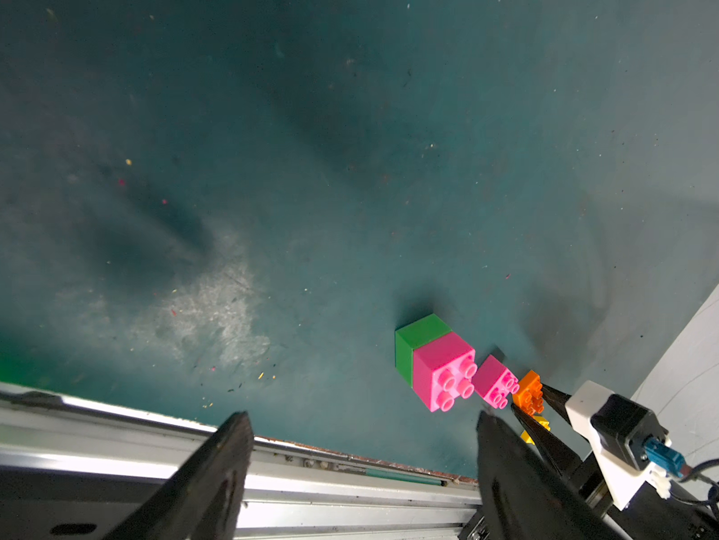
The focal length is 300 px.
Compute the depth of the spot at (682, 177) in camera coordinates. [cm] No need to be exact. 32 centimeters.
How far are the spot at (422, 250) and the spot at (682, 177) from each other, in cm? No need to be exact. Just about 36 centimeters.
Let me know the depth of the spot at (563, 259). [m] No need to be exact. Somewhere near 0.27 meters.
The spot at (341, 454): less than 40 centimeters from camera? Yes.
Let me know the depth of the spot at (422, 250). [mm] It's roughly 181 millimeters from the lens.
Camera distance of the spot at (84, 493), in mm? Around 134 millimeters.
